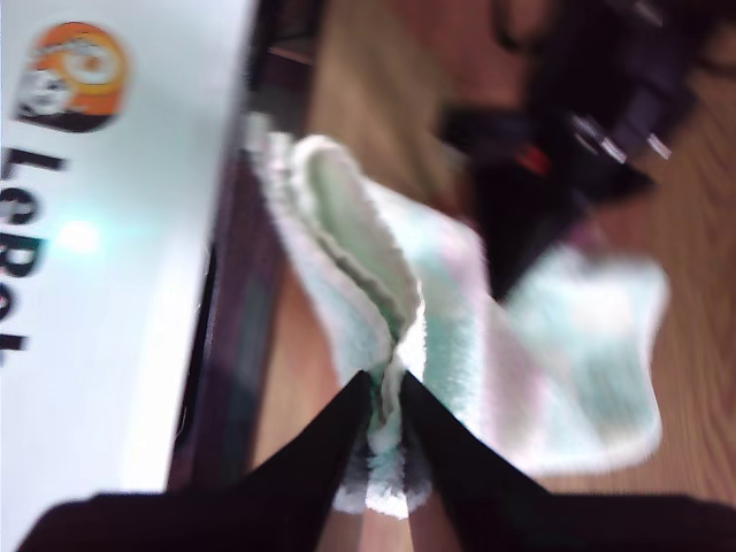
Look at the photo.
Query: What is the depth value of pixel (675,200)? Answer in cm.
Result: 33.1
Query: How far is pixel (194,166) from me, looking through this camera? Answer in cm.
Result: 22.4
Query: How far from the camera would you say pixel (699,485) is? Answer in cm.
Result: 30.1
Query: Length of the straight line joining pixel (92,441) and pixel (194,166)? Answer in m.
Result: 0.116
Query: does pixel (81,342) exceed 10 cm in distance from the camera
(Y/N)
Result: Y
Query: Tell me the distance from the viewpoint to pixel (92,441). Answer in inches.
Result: 7.6
